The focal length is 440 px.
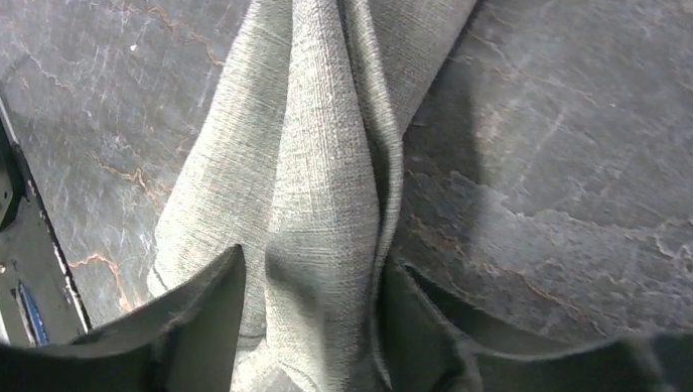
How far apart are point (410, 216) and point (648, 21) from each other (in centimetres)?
9.0

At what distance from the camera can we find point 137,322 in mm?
79

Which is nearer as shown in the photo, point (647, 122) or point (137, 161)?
point (647, 122)

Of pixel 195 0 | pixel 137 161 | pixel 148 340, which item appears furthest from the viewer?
pixel 137 161

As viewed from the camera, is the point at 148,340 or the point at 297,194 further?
the point at 297,194

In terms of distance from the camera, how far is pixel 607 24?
0.436 feet

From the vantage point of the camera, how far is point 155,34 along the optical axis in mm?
254

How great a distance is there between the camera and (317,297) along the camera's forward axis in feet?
0.43

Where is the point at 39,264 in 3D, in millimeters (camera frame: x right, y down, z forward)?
(-246, 55, 329)

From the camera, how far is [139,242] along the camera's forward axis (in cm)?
25.8

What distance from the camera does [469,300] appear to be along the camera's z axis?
0.15 meters

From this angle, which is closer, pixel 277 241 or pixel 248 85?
pixel 277 241

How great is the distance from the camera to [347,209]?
0.403 ft

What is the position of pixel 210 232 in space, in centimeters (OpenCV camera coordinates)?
(-5.5, 1.5, 17.1)

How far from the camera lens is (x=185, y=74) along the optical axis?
238 millimetres

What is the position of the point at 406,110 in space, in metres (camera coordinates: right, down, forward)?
(0.021, -0.030, 0.156)

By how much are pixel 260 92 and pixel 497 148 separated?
87 mm

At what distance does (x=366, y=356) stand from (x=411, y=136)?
0.08 metres

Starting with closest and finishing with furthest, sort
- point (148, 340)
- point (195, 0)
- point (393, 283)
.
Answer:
point (148, 340), point (393, 283), point (195, 0)

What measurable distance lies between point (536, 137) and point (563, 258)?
38 mm

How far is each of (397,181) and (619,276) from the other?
69 mm

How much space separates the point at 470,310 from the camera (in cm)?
9.1

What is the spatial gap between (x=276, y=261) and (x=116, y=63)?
21.7 centimetres
